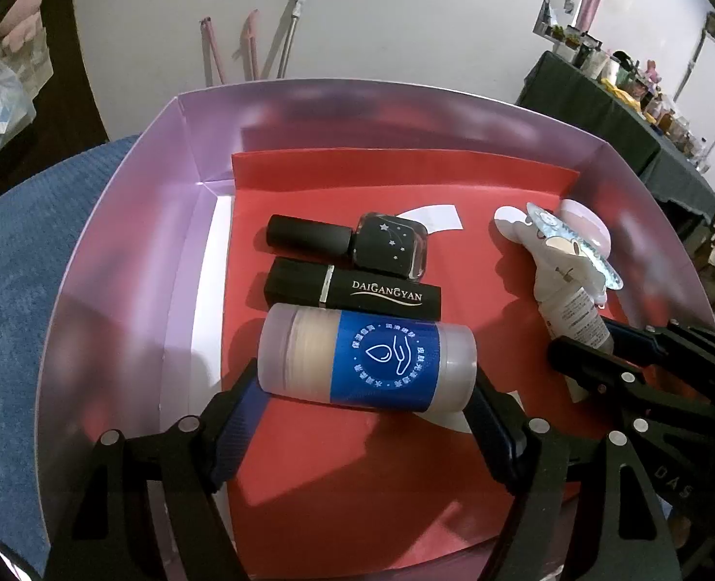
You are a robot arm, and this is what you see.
The pink box at x=413, y=116 lies at roughly 15 cm from the camera.
The 3D distance between the black lipstick tube at x=355, y=293 and the blue label at x=367, y=359 comes to 4 cm.
From the lens, the black lipstick tube at x=355, y=293 is about 12 cm away.
